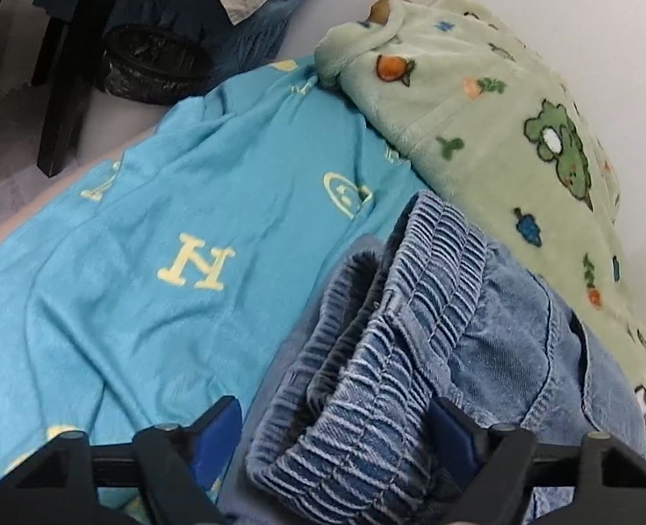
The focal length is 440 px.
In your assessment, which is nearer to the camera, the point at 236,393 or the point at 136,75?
the point at 236,393

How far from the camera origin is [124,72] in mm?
600

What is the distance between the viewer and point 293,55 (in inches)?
43.06

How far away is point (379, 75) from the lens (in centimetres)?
53.9

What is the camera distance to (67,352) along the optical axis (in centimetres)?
16.1

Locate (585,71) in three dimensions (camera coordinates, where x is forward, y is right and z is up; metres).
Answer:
(0.915, 0.686, 0.528)

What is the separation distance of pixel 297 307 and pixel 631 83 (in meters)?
1.170

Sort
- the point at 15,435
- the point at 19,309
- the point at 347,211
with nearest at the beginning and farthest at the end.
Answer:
1. the point at 15,435
2. the point at 19,309
3. the point at 347,211

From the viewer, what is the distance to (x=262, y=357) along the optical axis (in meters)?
0.237

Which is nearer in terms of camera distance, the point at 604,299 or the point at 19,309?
the point at 19,309

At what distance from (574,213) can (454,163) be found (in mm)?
223

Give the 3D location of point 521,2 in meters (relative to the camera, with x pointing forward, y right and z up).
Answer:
(0.875, 0.494, 0.680)

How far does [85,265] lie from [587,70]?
47.46 inches

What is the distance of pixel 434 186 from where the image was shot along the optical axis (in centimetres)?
54.5

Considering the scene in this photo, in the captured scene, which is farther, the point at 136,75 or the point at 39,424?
the point at 136,75

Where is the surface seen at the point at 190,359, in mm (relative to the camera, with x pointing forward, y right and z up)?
(206, -67, -47)

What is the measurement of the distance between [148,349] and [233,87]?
378 millimetres

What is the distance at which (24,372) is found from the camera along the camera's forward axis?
150 millimetres

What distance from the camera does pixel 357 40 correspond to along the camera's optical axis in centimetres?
52.8

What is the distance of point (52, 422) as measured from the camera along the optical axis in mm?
138

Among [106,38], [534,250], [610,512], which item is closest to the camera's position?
[610,512]

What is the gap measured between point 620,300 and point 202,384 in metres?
0.709

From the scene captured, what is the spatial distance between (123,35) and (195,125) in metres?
0.528
